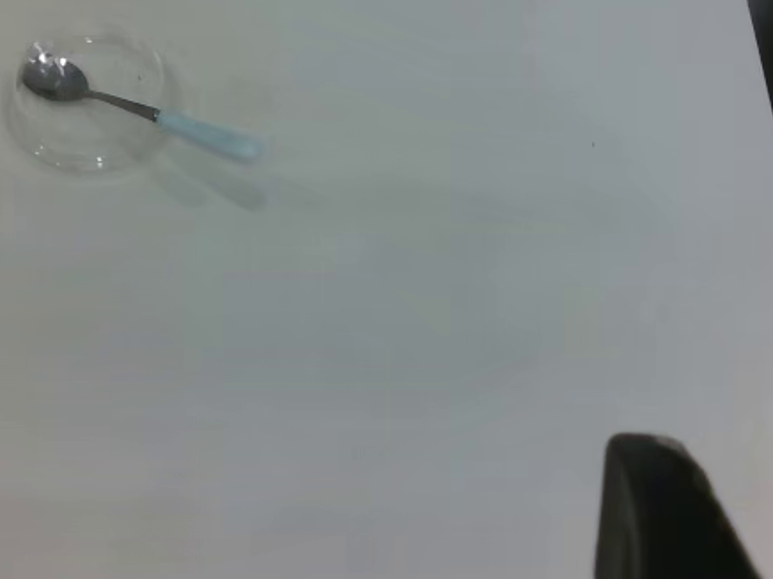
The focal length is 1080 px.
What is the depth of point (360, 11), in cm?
60.5
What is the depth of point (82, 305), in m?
0.502
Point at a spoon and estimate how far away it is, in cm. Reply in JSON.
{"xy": [50, 77], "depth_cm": 55.8}
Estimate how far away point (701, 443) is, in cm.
48.9
